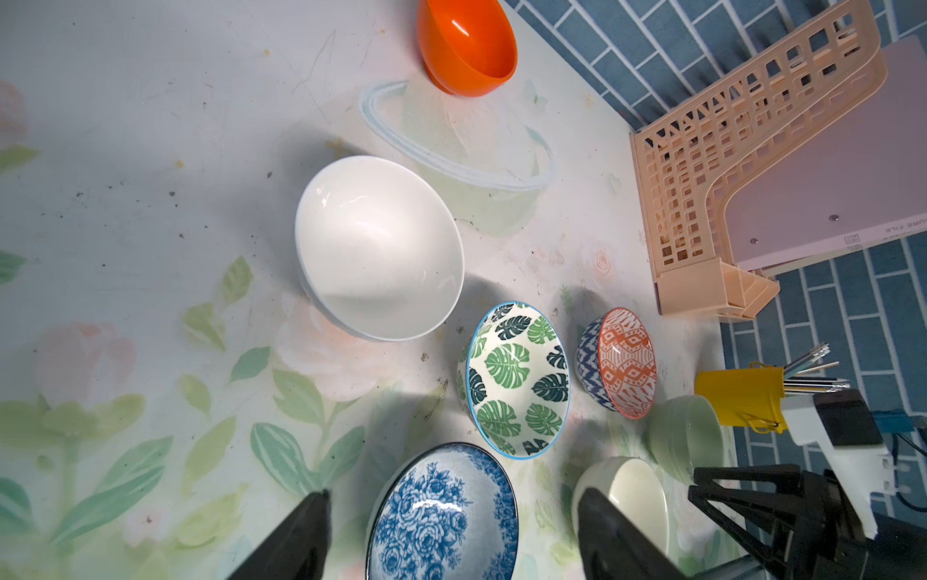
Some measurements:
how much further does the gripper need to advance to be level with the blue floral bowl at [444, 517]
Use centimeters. 9.8
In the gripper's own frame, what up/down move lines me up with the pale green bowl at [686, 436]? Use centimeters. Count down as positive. 22.9
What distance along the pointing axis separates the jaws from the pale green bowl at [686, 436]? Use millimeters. 233
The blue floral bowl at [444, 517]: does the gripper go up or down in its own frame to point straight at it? down
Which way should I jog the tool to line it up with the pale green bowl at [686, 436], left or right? right
